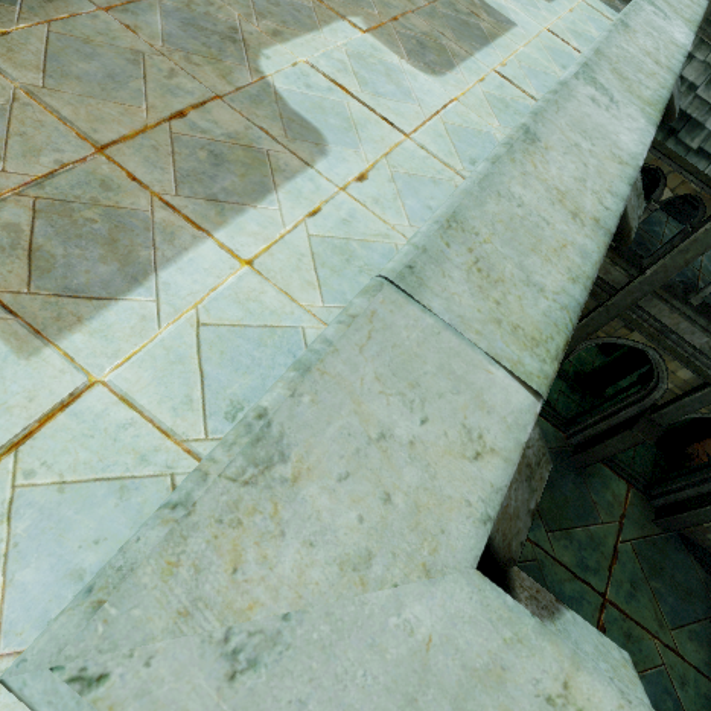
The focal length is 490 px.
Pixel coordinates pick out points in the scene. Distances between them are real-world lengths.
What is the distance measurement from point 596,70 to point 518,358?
3288 millimetres

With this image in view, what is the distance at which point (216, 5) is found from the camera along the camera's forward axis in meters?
3.61

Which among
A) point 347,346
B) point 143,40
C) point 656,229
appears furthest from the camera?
point 656,229

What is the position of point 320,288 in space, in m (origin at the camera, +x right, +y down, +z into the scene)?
(-0.18, -0.35, 2.57)

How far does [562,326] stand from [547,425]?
15.0m

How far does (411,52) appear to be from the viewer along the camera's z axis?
430cm

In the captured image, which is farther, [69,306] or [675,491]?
[675,491]

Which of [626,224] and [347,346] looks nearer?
[347,346]

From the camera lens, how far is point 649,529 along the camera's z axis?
1521 cm

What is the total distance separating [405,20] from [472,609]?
16.5 feet

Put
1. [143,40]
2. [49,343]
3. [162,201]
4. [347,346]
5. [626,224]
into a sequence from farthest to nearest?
[626,224] → [143,40] → [162,201] → [49,343] → [347,346]

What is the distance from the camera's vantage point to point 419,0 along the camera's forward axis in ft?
16.2

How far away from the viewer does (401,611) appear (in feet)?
4.32

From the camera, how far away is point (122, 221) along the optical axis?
2.37 meters

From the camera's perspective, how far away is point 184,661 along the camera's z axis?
110 centimetres

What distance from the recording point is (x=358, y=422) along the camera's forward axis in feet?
5.13

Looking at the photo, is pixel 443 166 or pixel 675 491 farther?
pixel 675 491

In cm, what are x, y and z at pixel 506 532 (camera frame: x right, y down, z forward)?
(68, 79, 220)

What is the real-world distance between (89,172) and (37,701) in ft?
7.52

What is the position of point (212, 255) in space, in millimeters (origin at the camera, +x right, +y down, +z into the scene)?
(-723, -508, 2455)

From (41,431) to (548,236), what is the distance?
7.89 feet

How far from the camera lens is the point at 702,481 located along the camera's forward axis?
14.3 meters

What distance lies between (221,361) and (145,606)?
1170mm
